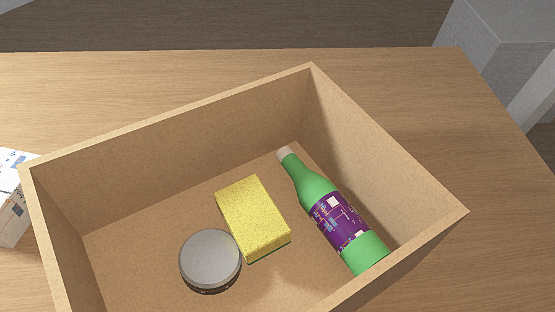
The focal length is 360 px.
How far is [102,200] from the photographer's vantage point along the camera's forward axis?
1.620ft

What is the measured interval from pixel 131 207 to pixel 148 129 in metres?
0.152

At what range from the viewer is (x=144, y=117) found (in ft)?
2.231

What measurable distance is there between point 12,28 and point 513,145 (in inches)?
104.17

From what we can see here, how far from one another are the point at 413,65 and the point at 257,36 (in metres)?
1.668

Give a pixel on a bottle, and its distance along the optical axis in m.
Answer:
(334,215), 0.514 m

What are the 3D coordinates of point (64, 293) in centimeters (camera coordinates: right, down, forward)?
(-18.5, 11.9, 31.7)

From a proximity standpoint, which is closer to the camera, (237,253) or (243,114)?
(237,253)

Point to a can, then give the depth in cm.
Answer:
(210, 261), 48.0 cm

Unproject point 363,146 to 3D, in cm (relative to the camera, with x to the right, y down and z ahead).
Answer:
(11.9, -1.3, 50.6)

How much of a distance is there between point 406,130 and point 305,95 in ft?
0.829

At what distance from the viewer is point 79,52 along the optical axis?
0.779 metres

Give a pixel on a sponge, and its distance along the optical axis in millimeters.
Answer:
(253, 218), 478 millimeters

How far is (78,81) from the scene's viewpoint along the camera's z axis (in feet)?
2.379

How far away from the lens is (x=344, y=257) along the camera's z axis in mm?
501

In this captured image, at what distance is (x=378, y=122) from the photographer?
0.724 metres

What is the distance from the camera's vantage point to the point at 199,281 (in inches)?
18.22

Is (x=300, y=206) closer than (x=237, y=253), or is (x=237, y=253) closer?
(x=237, y=253)

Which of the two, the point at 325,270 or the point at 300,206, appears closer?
the point at 325,270

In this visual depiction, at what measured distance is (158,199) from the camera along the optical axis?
562 millimetres
